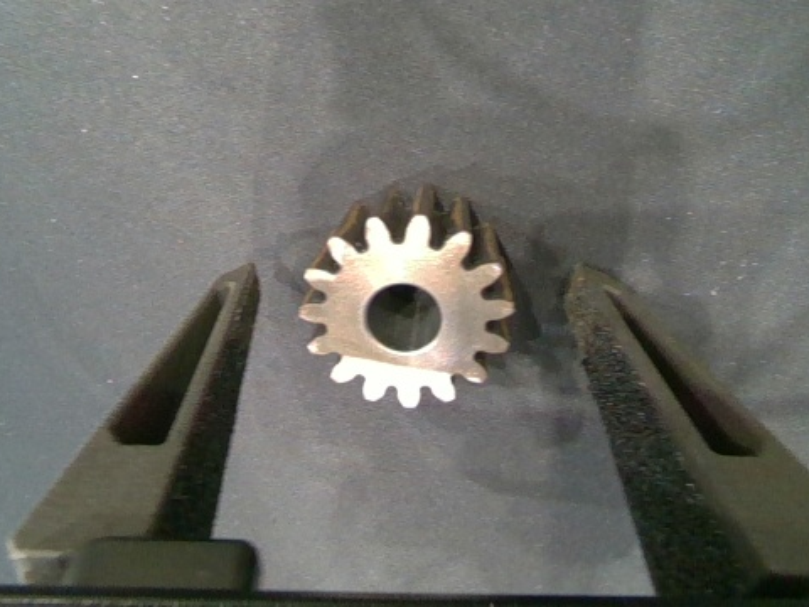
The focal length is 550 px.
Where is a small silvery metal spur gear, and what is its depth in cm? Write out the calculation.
Pixel: (396, 338)
Edge pixels: (322, 326), (506, 270)
Size in the image = sqrt((506 - 322)**2 + (326 - 270)**2) = 192 px
Real size ~ 3.7 cm
Depth = focal length * real size / size in the image = 550 * 3.7 / 192 = 10.6 cm
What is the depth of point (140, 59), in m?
0.116
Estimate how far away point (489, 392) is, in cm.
14.2
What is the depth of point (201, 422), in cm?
8.4
